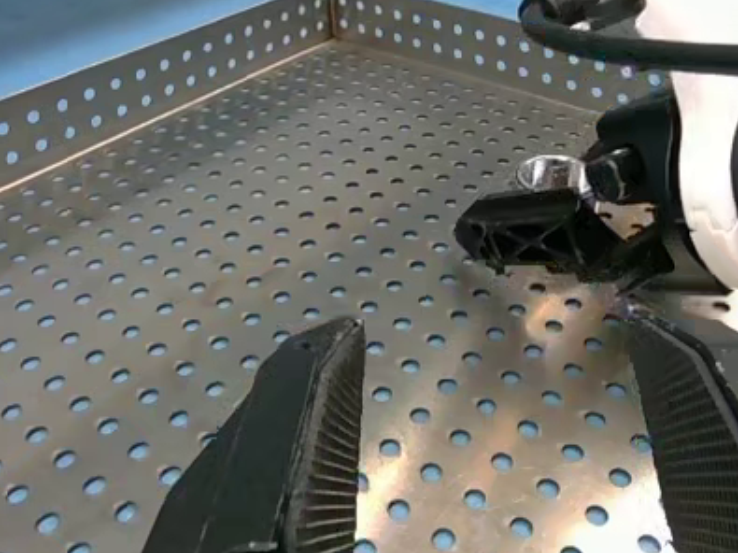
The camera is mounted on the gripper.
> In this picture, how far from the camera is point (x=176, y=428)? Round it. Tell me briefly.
Depth: 26 cm.
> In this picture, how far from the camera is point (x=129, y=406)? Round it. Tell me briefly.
Depth: 27 cm.
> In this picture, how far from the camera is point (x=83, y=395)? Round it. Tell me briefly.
Depth: 28 cm.
